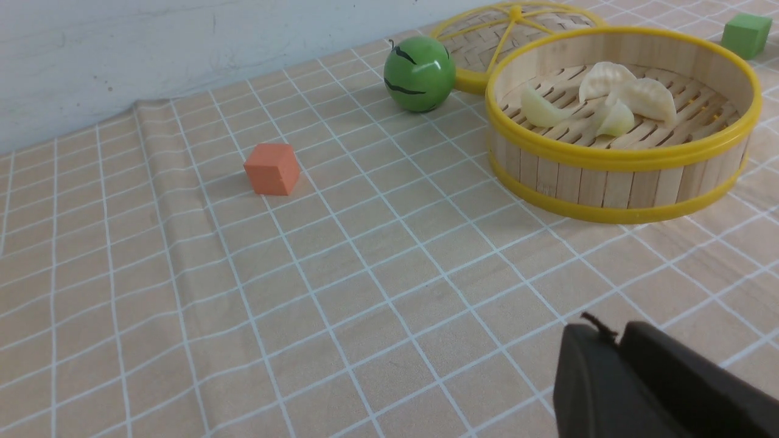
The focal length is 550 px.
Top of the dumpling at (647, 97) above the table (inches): 2.3
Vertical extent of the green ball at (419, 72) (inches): 2.8
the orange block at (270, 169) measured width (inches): 2.1
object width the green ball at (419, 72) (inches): 2.9
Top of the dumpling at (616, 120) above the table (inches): 2.1
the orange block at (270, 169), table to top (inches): 1.5
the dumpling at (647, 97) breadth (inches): 1.2
